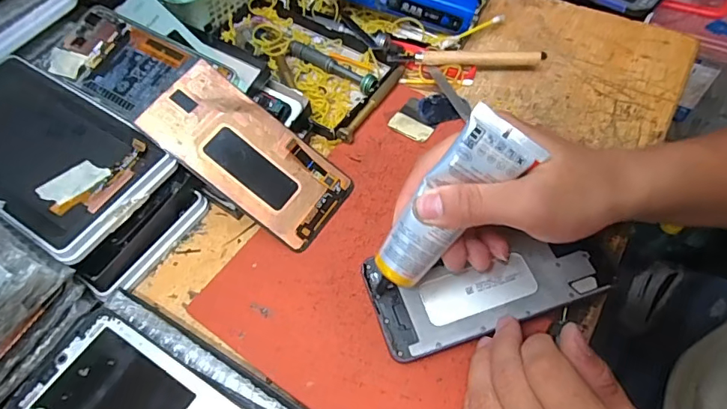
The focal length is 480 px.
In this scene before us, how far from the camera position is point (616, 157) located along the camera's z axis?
0.28m

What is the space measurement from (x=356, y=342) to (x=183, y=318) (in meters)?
0.12

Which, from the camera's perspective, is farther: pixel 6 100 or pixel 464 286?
pixel 6 100

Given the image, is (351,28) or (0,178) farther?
(351,28)

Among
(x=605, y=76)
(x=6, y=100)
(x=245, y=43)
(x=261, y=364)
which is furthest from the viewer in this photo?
(x=245, y=43)

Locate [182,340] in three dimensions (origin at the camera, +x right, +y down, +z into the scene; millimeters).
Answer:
(-115, 86, 307)

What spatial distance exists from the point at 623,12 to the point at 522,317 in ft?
1.03

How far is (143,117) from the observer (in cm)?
32.7

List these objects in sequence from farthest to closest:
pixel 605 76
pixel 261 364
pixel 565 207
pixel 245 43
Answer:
pixel 245 43 → pixel 605 76 → pixel 261 364 → pixel 565 207

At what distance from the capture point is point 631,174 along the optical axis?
26.8cm

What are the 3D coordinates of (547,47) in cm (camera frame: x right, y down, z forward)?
(16.5, -14.1, 43.3)

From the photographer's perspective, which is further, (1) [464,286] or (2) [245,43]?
(2) [245,43]

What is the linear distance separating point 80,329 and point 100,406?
87 mm

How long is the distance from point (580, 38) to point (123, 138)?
0.39m

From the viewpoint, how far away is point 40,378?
0.925 ft

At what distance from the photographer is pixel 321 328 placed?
0.31 meters

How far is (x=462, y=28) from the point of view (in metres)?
0.43

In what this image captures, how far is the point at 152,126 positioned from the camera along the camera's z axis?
328 millimetres

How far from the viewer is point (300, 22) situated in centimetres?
46.1

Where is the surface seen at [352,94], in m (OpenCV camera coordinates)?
(-0.009, -0.095, 0.415)

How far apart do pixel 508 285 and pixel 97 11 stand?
390 mm

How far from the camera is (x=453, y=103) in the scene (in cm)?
40.0

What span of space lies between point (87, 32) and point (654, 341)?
55.4cm
